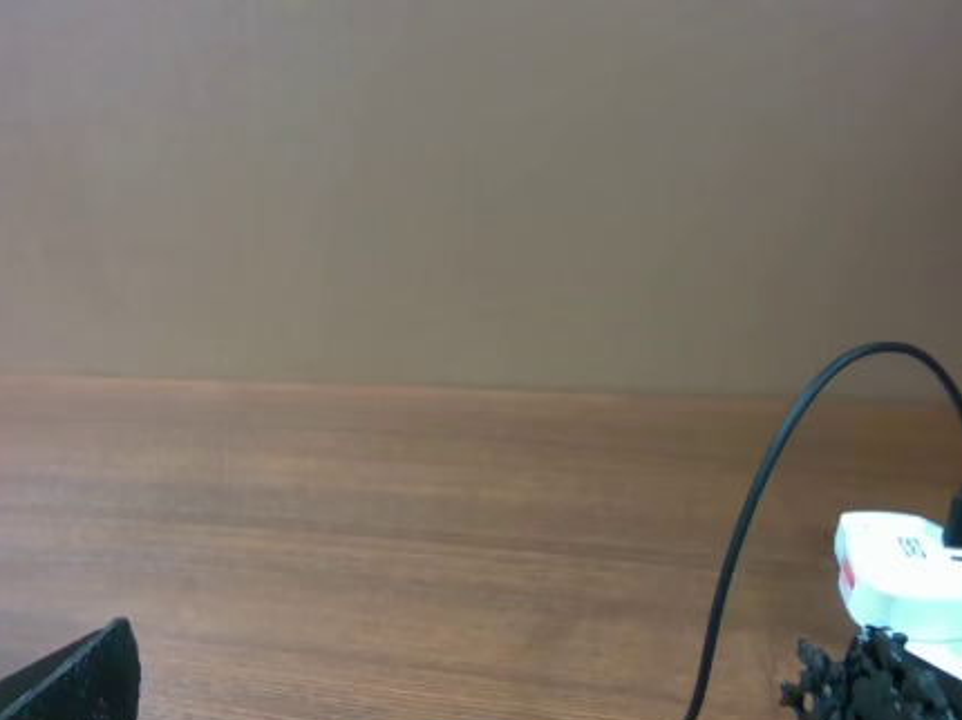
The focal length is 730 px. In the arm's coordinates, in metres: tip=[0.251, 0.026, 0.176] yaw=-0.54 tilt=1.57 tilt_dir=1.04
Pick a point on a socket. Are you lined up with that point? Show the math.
Socket: at (927, 566)
Spot straight below the gripper: below the image
Offset right in the image ≈ 0.178 m
Offset up in the image ≈ 0.178 m
Image right, in the arm's axes = (cos(yaw), sin(yaw)) = (cos(-0.54), sin(-0.54)) = (0.858, -0.514)
Image up, in the arm's axes = (-sin(yaw), cos(yaw)) = (0.514, 0.858)
Move = offset right × image right + offset up × image up = 0.178 × (0.858, -0.514) + 0.178 × (0.514, 0.858) = (0.244, 0.061) m
New position = tip + move = (0.251, 0.026) + (0.244, 0.061) = (0.495, 0.087) m
Length of the move = √(0.244² + 0.061²) = 0.252 m
Lined up (within 0.02 m)? 0.252 ≥ 0.02, so no
